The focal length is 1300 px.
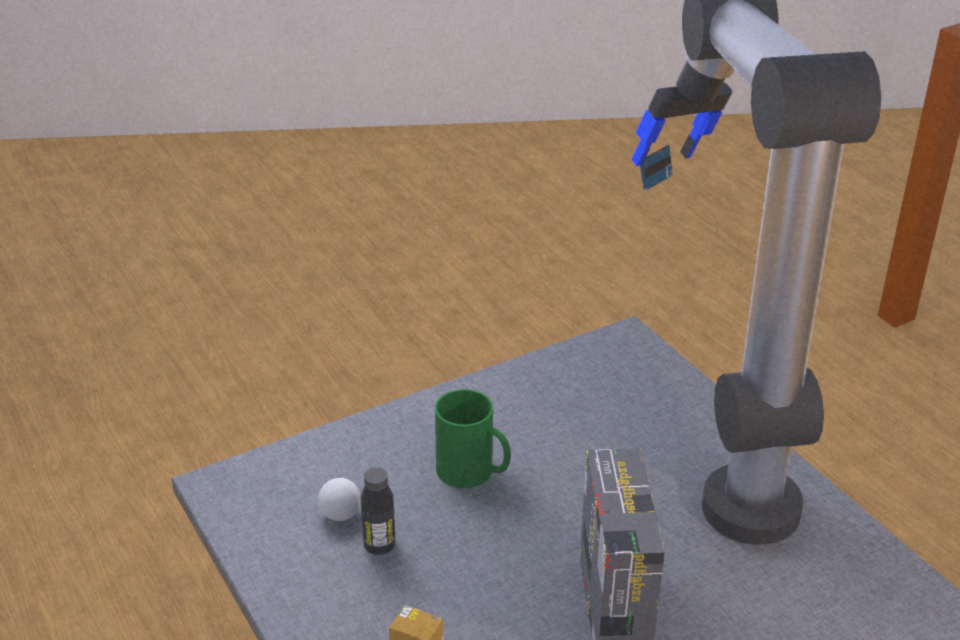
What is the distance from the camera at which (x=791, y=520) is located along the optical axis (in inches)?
66.96

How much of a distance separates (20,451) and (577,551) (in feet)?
5.393

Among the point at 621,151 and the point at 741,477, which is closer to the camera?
the point at 741,477

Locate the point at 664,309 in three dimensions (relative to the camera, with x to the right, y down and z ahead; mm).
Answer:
(473, -27, 3341)

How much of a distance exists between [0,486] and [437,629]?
173.9 cm

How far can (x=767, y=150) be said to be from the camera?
4.055 meters

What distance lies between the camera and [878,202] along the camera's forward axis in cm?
379.3

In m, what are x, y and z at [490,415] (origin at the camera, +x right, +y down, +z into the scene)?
(0.014, 0.128, 1.750)

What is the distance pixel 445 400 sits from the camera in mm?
1791

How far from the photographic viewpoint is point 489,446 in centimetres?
177.9

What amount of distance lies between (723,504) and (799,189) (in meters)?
0.478

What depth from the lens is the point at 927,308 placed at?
10.987 ft

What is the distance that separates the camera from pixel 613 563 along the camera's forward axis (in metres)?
1.446

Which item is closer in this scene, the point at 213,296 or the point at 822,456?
the point at 822,456

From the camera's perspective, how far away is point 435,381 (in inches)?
121.70

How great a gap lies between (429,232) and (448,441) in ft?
6.358

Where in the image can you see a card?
[656,168]

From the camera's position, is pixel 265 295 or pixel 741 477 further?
pixel 265 295

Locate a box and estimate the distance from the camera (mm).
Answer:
[620, 547], 1445 mm
